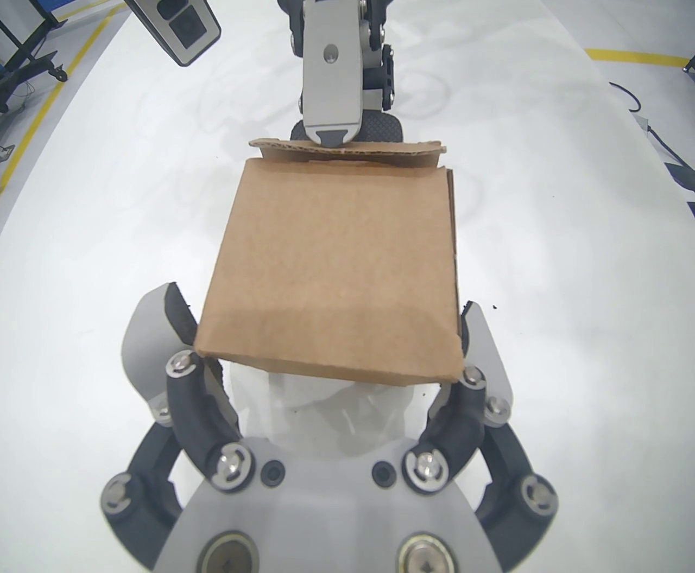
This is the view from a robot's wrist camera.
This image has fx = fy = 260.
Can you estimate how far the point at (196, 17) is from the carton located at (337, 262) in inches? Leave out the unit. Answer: 6.4
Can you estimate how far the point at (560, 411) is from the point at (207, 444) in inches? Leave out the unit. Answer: 6.8
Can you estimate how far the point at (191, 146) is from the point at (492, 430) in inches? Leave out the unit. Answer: 11.3
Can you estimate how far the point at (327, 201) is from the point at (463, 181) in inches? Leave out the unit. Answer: 6.0
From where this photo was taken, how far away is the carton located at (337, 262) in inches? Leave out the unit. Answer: 3.3
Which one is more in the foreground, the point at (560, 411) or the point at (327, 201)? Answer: point at (327, 201)
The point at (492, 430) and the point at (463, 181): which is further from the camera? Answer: point at (463, 181)
